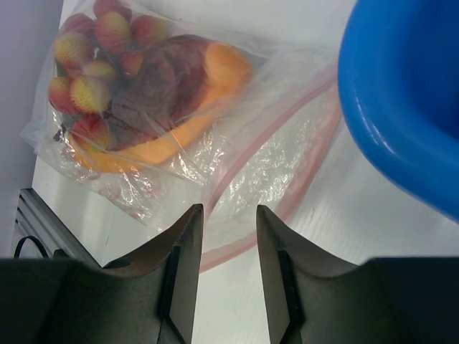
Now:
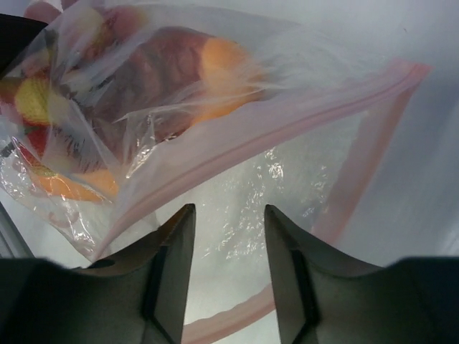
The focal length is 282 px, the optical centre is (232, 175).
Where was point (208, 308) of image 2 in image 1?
[221, 244]
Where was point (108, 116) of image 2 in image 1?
[137, 102]
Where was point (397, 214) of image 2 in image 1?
[347, 150]
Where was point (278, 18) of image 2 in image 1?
[259, 19]
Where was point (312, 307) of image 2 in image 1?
on the gripper
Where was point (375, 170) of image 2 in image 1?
[331, 122]
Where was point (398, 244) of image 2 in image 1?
[349, 170]
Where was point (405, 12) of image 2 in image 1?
[344, 9]
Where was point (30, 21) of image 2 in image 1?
moved
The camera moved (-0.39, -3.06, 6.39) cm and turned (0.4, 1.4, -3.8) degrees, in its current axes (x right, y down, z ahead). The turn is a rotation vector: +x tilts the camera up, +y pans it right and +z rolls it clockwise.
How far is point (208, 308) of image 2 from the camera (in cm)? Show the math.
Match in image 1: (221, 244)
Lens distortion: small
Corrected for the turn = (221, 244) rotated by (-0.4, -1.4, 3.8) degrees = (209, 245)
Parallax in y = 245 - 308 = -63 px
Pixels from centre = 245 - 175 = 70 px
Depth = (focal length * move down - pixels from centre * move ahead) / parallax = (282 * (-3.06) - 70 * 6.39) / (-63) = (-862.92 - 447.3) / (-63) = -1310.22 / (-63) = 20.8 cm
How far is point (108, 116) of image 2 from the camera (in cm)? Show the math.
Match in image 1: (137, 102)
Lens distortion: small
Corrected for the turn = (137, 102) rotated by (-0.4, -1.4, 3.8) degrees = (134, 97)
Parallax in x = 134 - 108 = 26 px
Pixels from centre = 134 - 232 = -98 px
Depth = (focal length * move right - pixels from centre * move ahead) / parallax = (282 * (-0.39) - (-98) * 6.39) / 26 = (-109.98 - (-626.22)) / 26 = 516.24 / 26 = 19.9 cm
